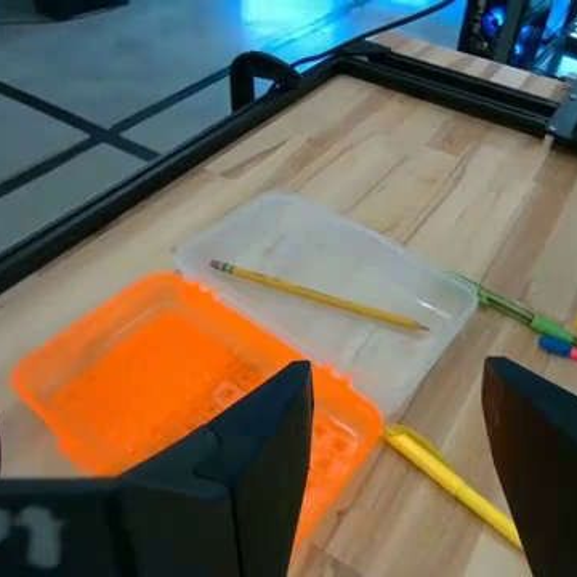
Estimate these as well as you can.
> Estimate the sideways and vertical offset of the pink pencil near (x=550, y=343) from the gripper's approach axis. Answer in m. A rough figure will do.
0.14 metres to the right / 0.12 metres down
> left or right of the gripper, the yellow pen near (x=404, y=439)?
Right
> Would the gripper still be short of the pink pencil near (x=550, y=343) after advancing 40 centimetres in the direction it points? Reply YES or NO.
NO
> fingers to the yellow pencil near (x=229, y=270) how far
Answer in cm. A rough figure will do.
36 centimetres
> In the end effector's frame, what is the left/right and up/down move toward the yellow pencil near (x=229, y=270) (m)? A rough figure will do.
0.12 metres to the left / 0.08 metres down
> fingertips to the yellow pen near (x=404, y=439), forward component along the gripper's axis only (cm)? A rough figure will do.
19 centimetres
